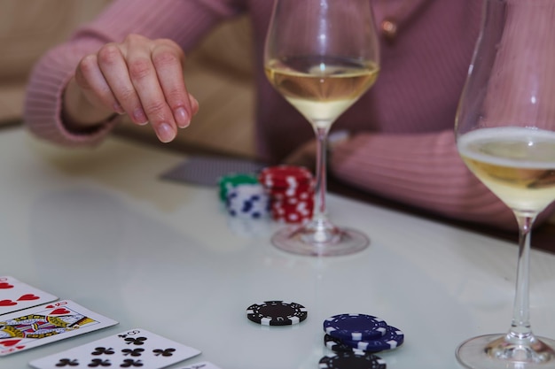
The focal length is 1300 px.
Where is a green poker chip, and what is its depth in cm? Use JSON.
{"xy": [234, 182], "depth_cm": 102.7}
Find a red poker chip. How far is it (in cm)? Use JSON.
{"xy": [285, 176], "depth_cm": 100.4}
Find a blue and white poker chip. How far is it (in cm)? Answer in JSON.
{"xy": [379, 342], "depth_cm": 75.8}
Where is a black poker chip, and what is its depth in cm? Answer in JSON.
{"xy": [277, 313], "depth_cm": 80.2}
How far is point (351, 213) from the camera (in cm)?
101.8
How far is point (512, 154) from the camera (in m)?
0.717
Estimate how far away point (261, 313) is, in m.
0.801
